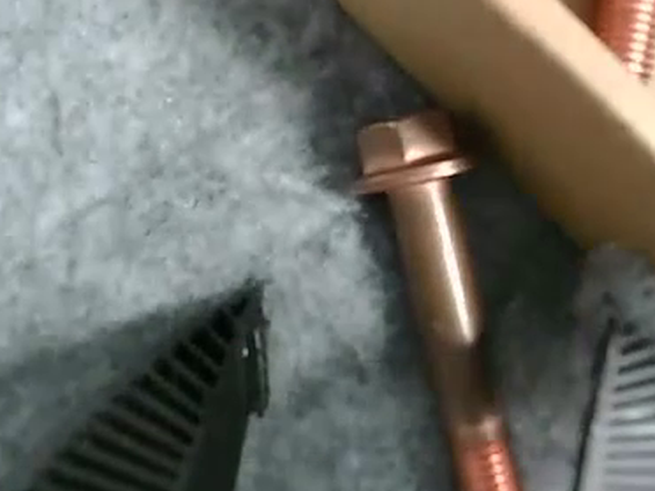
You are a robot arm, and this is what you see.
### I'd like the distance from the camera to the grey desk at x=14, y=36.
Its depth is about 11.1 centimeters.

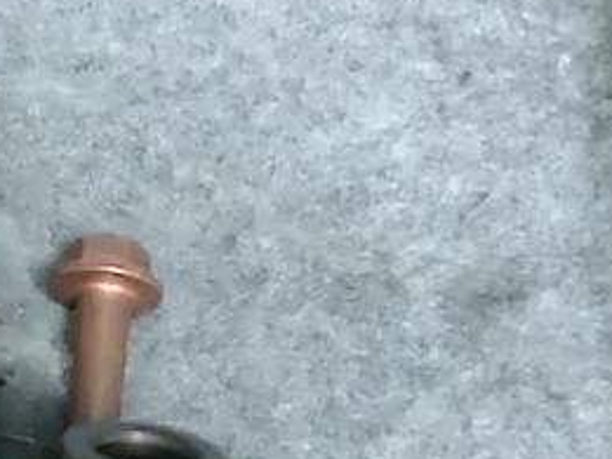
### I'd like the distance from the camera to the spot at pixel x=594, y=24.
Its depth is about 22.7 centimeters.

